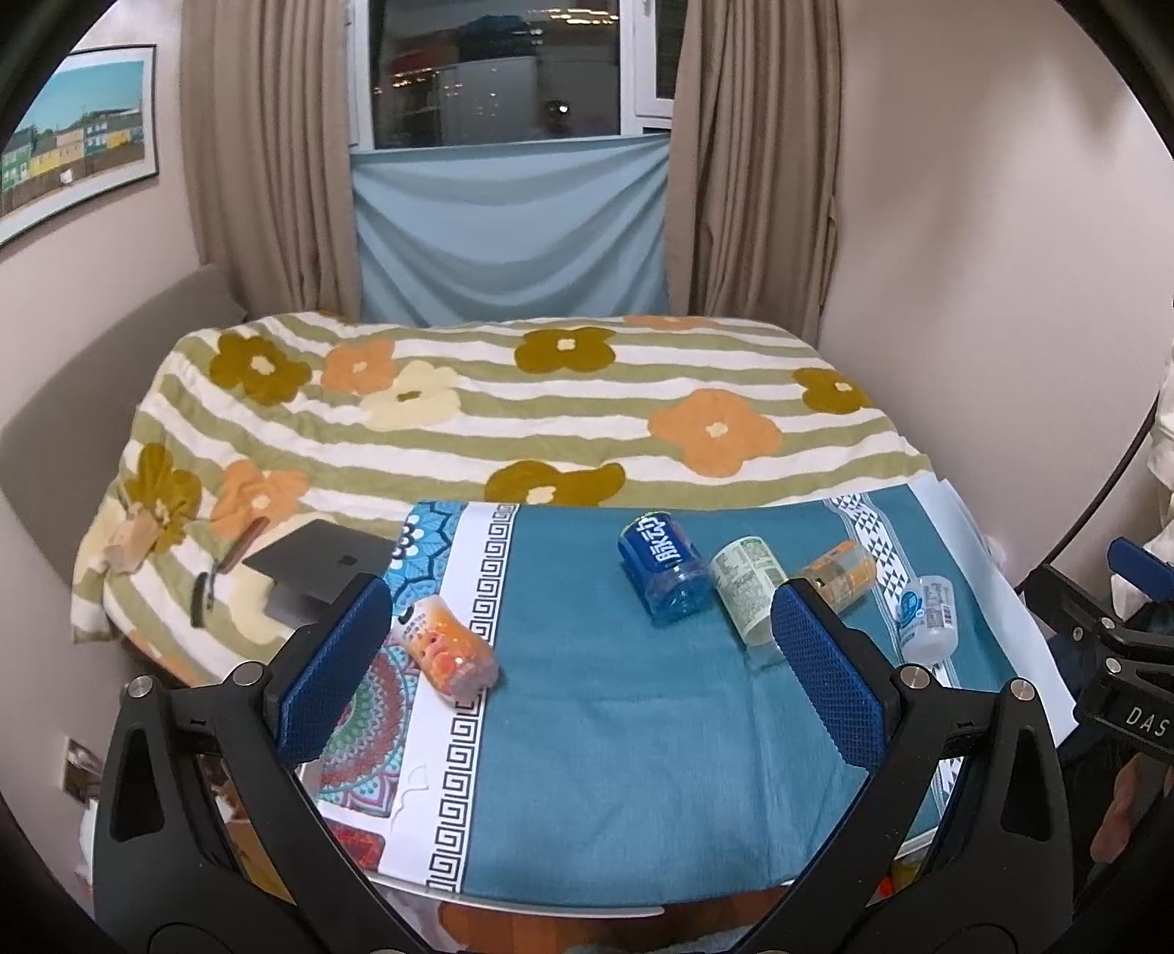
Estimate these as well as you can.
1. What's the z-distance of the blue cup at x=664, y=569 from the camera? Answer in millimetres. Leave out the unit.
376
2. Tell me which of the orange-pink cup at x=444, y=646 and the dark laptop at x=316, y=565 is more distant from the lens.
dark laptop
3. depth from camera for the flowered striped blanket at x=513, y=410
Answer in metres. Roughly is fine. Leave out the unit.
0.99
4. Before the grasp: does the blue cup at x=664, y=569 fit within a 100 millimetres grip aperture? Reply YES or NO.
YES.
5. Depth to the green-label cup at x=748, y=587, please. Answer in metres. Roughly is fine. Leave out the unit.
0.36
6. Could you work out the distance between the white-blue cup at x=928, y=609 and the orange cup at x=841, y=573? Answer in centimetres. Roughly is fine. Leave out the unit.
10
